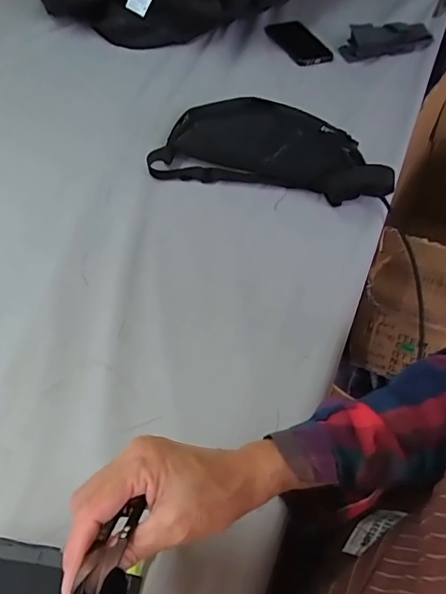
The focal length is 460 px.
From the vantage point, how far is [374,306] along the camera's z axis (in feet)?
2.840

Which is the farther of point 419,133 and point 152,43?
point 419,133

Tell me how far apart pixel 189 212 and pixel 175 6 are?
40.9cm

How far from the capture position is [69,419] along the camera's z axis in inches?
17.75

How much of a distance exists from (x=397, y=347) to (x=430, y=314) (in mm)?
134

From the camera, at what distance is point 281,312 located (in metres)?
0.650

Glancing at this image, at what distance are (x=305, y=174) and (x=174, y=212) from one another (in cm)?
18.9

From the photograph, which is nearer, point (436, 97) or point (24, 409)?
point (24, 409)

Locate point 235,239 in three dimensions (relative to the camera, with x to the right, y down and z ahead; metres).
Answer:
(0.018, -0.081, 0.643)

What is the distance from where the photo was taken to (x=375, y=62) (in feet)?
2.935

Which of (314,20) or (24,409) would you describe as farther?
(314,20)

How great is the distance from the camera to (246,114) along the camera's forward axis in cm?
63.3

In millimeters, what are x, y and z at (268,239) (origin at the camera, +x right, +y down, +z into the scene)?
(64, -81, 642)

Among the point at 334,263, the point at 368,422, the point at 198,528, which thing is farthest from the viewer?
the point at 334,263

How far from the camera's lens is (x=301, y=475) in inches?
11.86

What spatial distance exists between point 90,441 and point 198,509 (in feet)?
0.689

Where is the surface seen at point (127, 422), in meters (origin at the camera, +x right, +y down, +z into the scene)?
(-0.093, 0.122, 0.445)

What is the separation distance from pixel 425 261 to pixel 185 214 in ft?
1.197

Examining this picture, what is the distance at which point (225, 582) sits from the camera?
0.354 m

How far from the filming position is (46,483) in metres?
0.430

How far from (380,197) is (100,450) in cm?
47.9

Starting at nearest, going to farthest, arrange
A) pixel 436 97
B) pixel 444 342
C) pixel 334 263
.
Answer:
pixel 334 263
pixel 444 342
pixel 436 97

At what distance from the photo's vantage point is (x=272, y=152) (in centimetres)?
63.1
